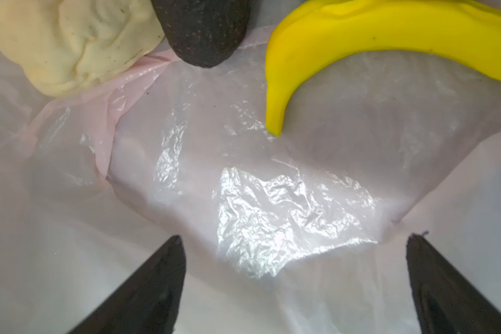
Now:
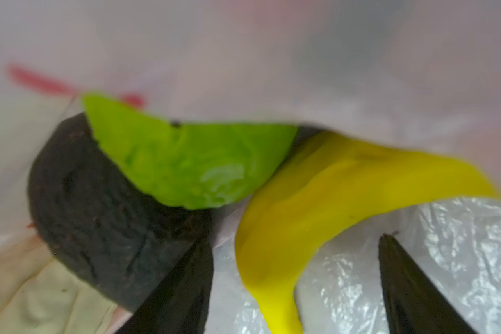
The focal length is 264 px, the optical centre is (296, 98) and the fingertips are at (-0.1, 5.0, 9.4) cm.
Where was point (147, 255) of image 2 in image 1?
out of view
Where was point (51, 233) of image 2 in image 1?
out of view
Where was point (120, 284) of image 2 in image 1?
[191, 5]
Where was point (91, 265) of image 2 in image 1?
out of view
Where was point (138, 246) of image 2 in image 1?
out of view
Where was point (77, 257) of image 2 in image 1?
out of view
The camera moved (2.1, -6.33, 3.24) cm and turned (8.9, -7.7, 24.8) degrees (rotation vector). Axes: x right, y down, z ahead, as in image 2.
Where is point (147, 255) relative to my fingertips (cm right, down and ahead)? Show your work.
Match in image 1: out of view, so can't triangulate
Depth: about 9.3 cm
Right of the camera: about -5.2 cm
Down from the camera: about 5.2 cm
From the fingertips = (right, down, depth) - fingertips = (-5.2, 5.2, 9.3) - (-0.1, 5.0, 9.4) = (-5.1, 0.2, -0.1) cm
Between the fingers? no
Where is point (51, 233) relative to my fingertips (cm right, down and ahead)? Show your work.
Match in image 1: out of view, so can't triangulate
Depth: about 9.2 cm
Right of the camera: about -8.5 cm
Down from the camera: about 4.4 cm
From the fingertips = (right, down, depth) - fingertips = (-8.5, 4.4, 9.2) - (-0.1, 5.0, 9.4) = (-8.4, -0.6, -0.2) cm
Between the fingers? no
